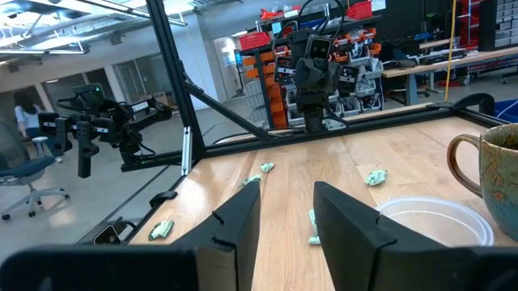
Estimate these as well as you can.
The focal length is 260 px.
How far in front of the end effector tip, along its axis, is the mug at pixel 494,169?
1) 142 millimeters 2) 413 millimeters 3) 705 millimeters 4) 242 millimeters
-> 1)
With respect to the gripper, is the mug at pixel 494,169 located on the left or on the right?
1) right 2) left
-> 1)
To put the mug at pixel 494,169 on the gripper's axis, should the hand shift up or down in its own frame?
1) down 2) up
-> 1)
